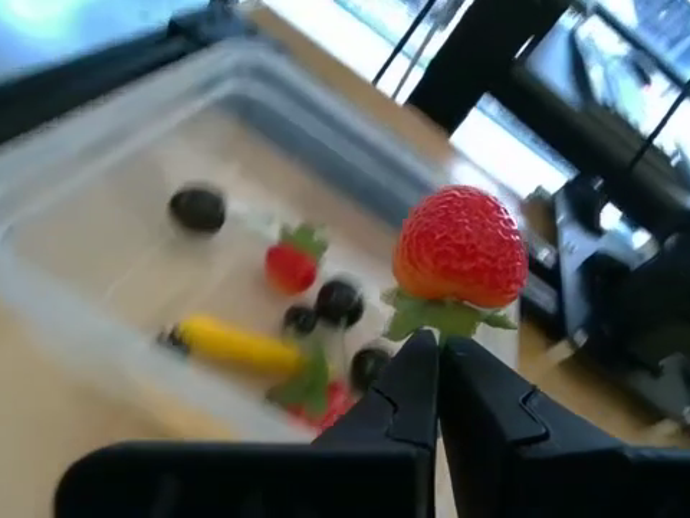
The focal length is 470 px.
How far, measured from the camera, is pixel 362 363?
8.35 inches

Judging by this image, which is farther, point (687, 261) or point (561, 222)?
point (561, 222)

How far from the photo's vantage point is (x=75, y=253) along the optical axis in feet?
0.642

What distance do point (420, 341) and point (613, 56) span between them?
30.83 inches

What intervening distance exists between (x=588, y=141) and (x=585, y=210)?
14.9 centimetres

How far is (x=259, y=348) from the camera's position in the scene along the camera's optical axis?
7.78 inches

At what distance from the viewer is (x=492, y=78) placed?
0.533 metres

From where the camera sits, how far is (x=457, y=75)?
0.548m

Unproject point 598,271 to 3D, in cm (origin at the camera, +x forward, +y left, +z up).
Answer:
(35.4, -20.2, -1.0)

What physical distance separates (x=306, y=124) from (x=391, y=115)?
0.562ft

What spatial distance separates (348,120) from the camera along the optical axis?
0.257 meters

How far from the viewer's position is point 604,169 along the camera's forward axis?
523mm

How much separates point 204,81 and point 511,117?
43.0 cm

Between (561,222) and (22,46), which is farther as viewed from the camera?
(561,222)

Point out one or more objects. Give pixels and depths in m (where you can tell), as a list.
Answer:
- red strawberry [462,249]: 0.104 m
- clear tub [94,189]

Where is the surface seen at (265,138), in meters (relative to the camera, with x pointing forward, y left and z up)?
(0.293, 0.049, 0.074)

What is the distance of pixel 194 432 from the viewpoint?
0.178 m

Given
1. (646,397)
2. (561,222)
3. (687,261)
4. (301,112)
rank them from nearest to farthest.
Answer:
(301,112), (687,261), (646,397), (561,222)
